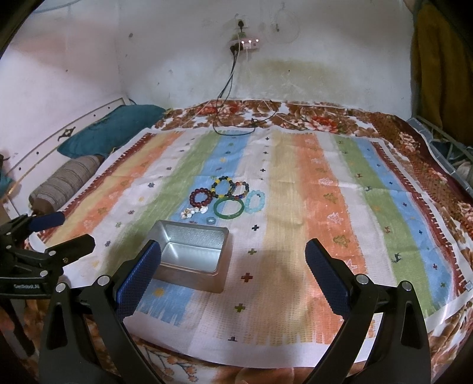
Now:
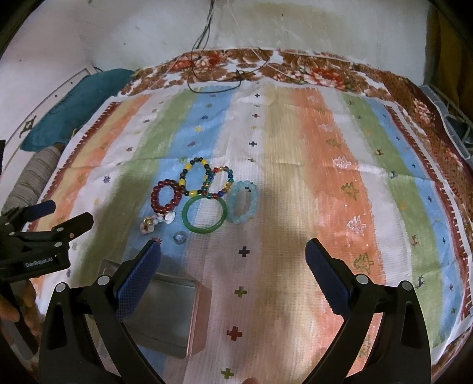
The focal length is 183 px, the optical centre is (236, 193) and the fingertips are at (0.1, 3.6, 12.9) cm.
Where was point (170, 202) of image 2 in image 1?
[204, 201]
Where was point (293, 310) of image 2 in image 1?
[289, 262]
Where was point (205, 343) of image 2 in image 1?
[224, 286]
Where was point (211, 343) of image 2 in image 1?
[228, 286]
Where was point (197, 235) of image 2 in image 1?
[223, 219]
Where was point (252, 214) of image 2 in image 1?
[261, 209]
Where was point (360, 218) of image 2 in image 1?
[338, 214]
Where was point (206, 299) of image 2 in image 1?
[227, 256]
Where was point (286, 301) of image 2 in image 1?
[283, 256]
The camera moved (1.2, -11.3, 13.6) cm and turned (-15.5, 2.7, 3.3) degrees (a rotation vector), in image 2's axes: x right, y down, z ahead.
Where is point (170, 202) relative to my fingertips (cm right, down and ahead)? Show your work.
In image 1: (204, 201)
Lens distortion: small
Corrected for the turn = (204, 201) rotated by (15.5, -2.7, -3.3) degrees = (193, 153)
Shift in y = 153 - 202 = -49 px
Pixels from centre = 153 - 193 = -40 px
Depth = (focal length · move down - pixels from centre · move ahead) / shift = (183 · (-11.3) - (-40) · 13.6) / (-49) = (-2067.9 - (-544)) / (-49) = -1523.9 / (-49) = 31.1 cm
Right of the camera ≈ -11.8 cm
Down from the camera ≈ 1.7 cm
From the fingertips = (right, down, depth) - fingertips = (-11.8, 1.7, 31.1) - (0.1, 3.6, 12.9) = (-11.9, -1.9, 18.2) cm
Is that point where the fingertips would close? no
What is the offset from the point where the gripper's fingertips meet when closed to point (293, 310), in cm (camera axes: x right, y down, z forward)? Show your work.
In image 1: (289, 262)
Lens distortion: too large to triangulate
Depth ≈ 18.8 cm
Right of the camera ≈ 7.3 cm
Down from the camera ≈ 14.9 cm
From the fingertips = (right, down, depth) - fingertips = (7.3, 14.9, 18.8) - (0.1, 3.6, 12.9) = (7.2, 11.3, 5.9) cm
Is that point where the fingertips would close? no
